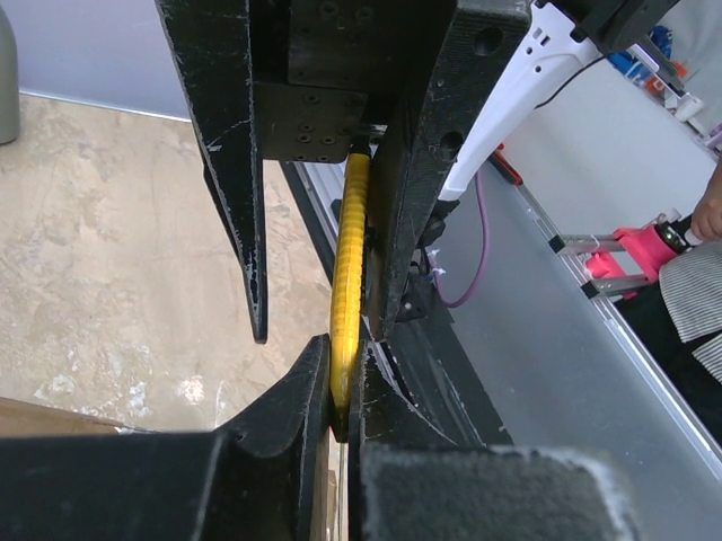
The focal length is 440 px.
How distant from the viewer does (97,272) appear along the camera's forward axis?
0.40 meters

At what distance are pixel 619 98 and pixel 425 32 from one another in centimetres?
250.3

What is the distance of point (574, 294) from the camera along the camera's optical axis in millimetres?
819

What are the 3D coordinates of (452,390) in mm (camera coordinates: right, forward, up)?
(100, 520, -138)

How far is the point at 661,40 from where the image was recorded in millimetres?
2315

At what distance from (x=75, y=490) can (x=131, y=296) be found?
417 millimetres

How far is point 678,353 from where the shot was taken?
2.913ft

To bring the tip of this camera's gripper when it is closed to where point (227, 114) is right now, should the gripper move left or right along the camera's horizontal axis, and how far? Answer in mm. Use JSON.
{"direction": "left", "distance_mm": 31}

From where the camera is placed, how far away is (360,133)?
0.591 feet

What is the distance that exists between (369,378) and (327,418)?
2.4cm

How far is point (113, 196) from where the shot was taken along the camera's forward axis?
1.493 feet

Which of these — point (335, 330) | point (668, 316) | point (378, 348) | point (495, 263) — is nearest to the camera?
point (335, 330)

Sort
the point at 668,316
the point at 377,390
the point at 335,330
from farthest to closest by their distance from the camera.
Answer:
the point at 668,316, the point at 335,330, the point at 377,390

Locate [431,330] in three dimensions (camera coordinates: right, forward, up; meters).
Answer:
(0.081, 0.563, -0.072)

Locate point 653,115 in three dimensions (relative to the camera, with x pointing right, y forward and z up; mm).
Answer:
(1350, 2055, 750)

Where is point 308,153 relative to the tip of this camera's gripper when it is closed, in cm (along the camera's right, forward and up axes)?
(-1.7, 3.9, 7.6)

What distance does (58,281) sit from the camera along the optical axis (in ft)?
1.23

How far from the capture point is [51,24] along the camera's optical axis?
0.48 metres

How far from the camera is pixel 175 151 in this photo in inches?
21.29

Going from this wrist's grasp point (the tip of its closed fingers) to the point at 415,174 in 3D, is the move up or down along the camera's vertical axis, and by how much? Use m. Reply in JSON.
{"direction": "up", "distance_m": 0.057}

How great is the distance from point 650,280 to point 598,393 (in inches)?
17.54

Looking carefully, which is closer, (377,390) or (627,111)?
(377,390)

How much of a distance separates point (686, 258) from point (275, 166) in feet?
2.84

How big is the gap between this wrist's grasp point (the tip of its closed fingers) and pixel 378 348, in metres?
0.37

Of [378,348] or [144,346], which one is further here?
[378,348]

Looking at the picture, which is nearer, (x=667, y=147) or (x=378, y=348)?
(x=378, y=348)

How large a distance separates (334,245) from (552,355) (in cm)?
36.9
